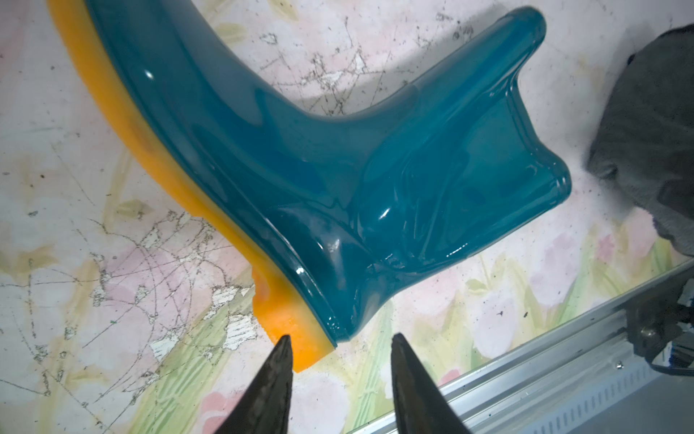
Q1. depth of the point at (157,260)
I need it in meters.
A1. 0.171 m

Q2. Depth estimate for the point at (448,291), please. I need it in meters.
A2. 0.232 m

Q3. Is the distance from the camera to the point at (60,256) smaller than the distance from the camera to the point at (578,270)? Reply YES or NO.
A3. YES

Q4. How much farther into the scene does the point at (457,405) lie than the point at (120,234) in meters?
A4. 0.084 m

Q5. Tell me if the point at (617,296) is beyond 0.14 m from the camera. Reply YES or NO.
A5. YES

